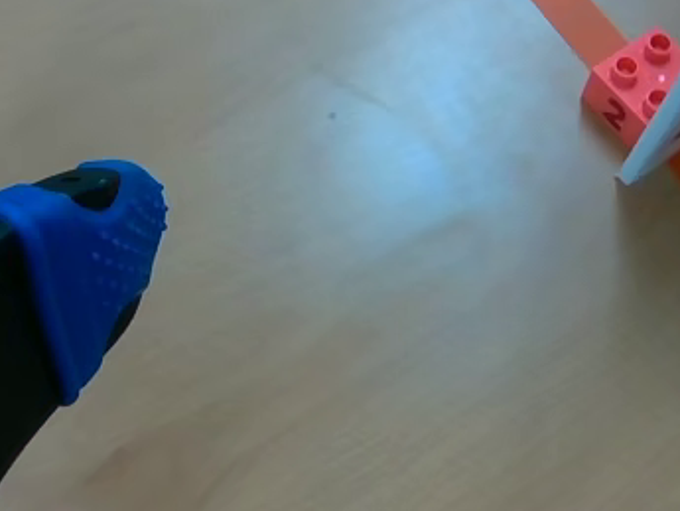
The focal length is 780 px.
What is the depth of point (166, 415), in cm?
23.4
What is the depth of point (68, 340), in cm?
9.4
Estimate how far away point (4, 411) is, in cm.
8.5
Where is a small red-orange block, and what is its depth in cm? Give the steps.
Location: (625, 89)
Edges: (603, 121), (662, 32)
Apparent span = sqrt((662 - 603)^2 + (121 - 32)^2) = 107 px
Physical span: about 3.5 cm
Distance from the camera = focal length * physical span / apparent span = 780 * 3.5 / 107 = 25.5 cm
